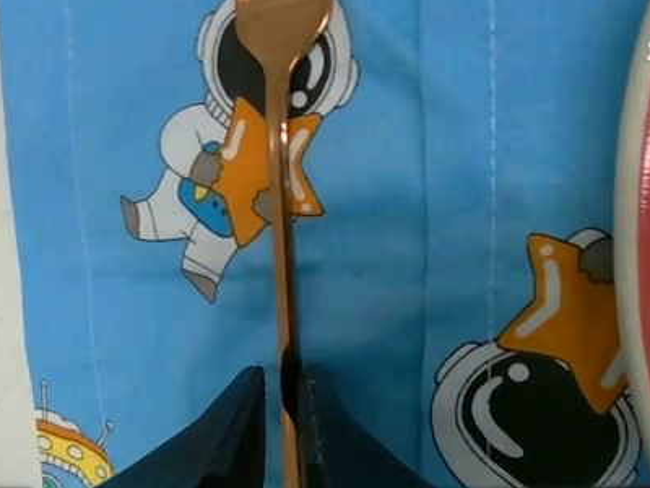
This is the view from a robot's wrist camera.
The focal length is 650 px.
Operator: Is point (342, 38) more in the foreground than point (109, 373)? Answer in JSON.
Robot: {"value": true}
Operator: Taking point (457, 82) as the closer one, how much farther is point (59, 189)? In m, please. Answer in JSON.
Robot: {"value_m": 0.051}
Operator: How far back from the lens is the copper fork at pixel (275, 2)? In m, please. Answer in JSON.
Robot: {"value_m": 0.142}
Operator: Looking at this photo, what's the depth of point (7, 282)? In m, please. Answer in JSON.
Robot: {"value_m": 0.190}
